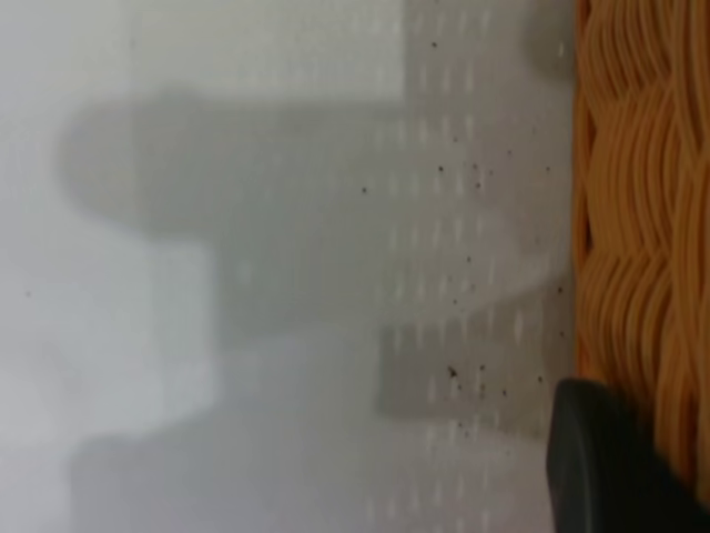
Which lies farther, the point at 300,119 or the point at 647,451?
the point at 300,119

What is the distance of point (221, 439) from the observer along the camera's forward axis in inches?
5.93

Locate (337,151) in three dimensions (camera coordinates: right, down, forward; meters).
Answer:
(-0.005, -0.027, 0.149)

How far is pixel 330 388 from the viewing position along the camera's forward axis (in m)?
0.153

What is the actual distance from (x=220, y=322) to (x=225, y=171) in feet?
0.108

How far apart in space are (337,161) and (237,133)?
22 millimetres

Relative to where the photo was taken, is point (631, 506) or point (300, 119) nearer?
point (631, 506)

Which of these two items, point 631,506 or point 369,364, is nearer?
point 631,506

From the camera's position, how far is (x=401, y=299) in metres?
0.154

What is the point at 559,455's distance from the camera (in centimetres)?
12.2

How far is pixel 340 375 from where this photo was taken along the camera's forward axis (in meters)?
0.153

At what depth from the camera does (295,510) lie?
0.505 feet

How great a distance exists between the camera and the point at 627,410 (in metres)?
0.114

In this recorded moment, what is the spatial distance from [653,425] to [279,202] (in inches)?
3.38

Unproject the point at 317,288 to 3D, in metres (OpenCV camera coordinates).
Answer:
(-0.010, 0.003, 0.151)

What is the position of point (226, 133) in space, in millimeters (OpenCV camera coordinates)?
(-29, -30, 146)

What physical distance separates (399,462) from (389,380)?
0.019 metres

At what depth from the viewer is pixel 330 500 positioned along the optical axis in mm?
155

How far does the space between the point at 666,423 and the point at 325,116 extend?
91mm

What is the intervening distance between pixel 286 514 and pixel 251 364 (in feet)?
0.115

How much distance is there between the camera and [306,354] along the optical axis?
0.498 feet
